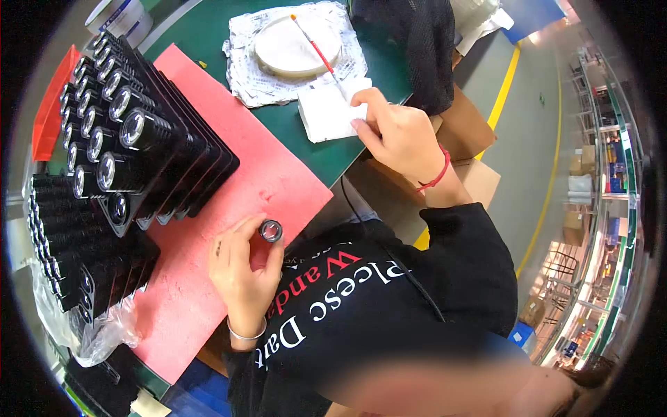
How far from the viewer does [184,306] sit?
0.230 meters

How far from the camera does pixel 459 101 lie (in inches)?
27.11

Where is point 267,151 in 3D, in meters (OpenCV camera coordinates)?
(-0.077, -0.063, 0.242)

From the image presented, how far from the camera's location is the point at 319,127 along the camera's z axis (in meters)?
0.250

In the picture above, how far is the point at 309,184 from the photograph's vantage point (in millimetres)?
253

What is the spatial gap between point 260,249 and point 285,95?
197 mm

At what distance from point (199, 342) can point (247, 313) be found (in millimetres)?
150

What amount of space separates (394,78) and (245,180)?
0.253 metres

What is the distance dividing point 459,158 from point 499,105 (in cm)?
108.9

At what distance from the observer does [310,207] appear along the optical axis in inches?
10.04

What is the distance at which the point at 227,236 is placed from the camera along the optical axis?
0.650ft

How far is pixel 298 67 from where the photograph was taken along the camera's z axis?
0.772ft

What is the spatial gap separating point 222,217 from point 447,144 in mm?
904

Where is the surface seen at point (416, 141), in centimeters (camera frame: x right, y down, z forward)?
(9.2, -6.8, 21.3)

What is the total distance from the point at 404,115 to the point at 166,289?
0.389m

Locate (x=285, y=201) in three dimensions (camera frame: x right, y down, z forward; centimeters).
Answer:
(-5.5, -0.3, 25.0)

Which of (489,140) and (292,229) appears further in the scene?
(489,140)

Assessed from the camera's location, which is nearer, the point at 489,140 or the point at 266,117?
the point at 266,117

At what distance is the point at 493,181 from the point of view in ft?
2.492

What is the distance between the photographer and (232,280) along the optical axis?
182 mm
